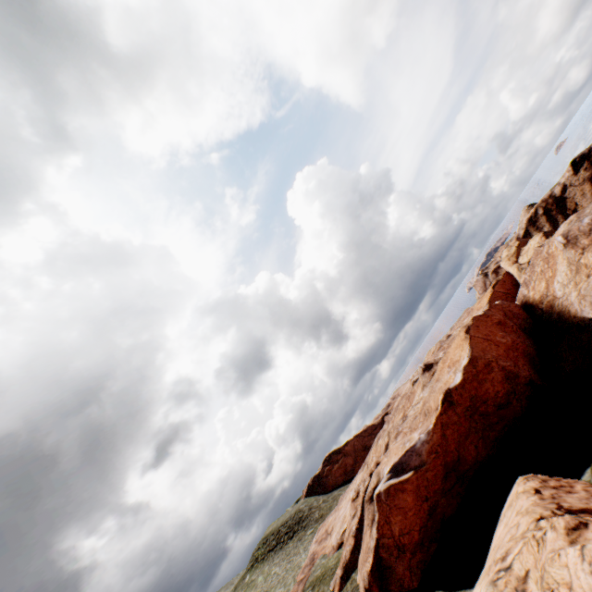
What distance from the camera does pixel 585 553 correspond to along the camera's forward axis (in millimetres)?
9805

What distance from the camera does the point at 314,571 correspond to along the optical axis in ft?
112

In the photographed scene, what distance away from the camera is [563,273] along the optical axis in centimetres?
3631

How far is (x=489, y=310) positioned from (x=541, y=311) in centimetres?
745

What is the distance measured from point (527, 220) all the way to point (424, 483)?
64.4 meters

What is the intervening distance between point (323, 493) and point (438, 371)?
146 feet

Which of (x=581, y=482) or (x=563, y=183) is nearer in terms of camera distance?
(x=581, y=482)

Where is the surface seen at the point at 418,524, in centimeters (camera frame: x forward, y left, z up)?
(2300, -952, -1779)

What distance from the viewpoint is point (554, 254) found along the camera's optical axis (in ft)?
128

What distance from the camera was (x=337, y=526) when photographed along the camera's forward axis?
38.9 metres

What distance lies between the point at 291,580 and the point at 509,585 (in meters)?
35.2

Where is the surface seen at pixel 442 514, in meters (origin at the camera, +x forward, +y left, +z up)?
(24.19, -11.98, -17.88)

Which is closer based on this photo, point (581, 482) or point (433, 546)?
point (581, 482)

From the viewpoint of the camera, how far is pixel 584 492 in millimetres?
16109

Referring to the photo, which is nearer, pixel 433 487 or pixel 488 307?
pixel 433 487

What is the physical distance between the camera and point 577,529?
37.9ft

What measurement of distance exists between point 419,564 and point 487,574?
413 inches

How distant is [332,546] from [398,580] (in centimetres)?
1616

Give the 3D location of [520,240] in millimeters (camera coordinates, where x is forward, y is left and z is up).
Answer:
(61188, -46369, 11377)

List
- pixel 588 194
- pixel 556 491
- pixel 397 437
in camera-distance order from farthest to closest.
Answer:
pixel 588 194, pixel 397 437, pixel 556 491

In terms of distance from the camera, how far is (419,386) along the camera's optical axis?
53.6m

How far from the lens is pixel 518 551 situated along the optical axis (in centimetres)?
1314

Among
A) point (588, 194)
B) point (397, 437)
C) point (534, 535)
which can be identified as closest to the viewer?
point (534, 535)
